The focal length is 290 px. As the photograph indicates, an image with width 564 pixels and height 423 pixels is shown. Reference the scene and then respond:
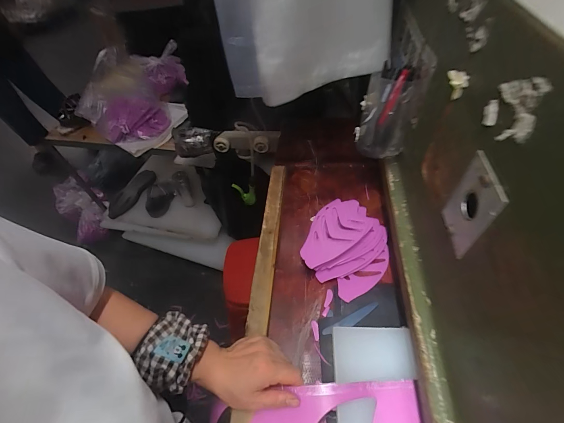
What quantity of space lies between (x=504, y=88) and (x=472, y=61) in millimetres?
65

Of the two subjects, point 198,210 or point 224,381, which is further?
point 198,210

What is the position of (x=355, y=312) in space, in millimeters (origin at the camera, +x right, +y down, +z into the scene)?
(112, 153, 444)

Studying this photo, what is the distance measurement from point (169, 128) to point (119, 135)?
0.182 m

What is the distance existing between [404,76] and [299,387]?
1.455ft

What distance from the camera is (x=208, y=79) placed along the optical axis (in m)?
1.074

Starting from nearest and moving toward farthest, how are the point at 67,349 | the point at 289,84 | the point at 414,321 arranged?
the point at 67,349 < the point at 414,321 < the point at 289,84

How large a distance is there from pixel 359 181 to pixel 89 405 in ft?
1.802

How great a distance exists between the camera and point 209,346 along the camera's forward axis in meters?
0.392

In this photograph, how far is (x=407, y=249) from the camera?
40.9 centimetres

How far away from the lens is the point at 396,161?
50.5 centimetres

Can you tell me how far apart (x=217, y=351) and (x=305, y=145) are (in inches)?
20.21

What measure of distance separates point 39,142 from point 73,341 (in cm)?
243.0

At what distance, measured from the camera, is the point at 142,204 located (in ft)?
4.860

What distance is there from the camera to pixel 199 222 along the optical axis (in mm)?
1409

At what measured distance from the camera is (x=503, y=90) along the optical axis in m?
0.222

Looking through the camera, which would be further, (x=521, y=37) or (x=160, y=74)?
(x=160, y=74)

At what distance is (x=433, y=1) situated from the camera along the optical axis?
370 millimetres

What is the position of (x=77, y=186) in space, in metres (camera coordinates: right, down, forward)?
(-1.229, -0.149, 1.754)

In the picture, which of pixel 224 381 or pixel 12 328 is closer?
pixel 12 328

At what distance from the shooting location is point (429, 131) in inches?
16.57

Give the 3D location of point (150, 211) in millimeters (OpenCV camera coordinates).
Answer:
(-661, -1, 1470)

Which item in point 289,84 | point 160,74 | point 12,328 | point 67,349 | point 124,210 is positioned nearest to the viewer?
point 12,328
